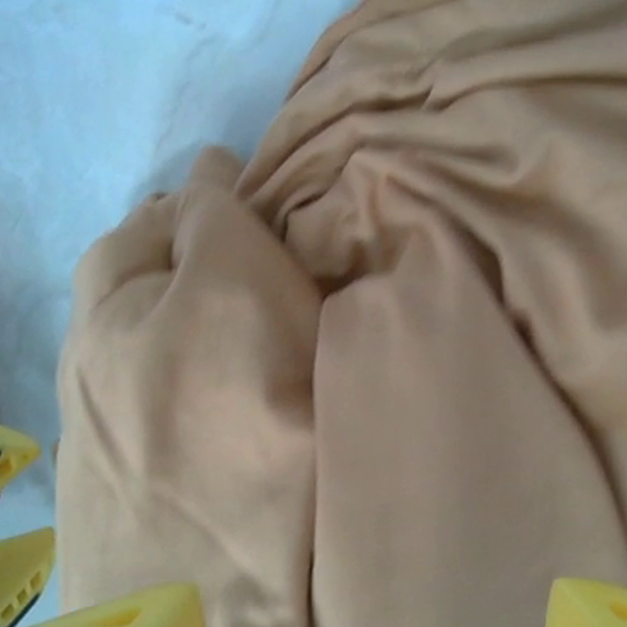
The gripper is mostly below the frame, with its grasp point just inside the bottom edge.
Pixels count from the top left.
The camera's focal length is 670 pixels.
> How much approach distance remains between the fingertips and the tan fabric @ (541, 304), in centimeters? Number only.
8.9
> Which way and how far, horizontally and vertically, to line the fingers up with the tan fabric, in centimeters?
right 4.3 / up 1.2
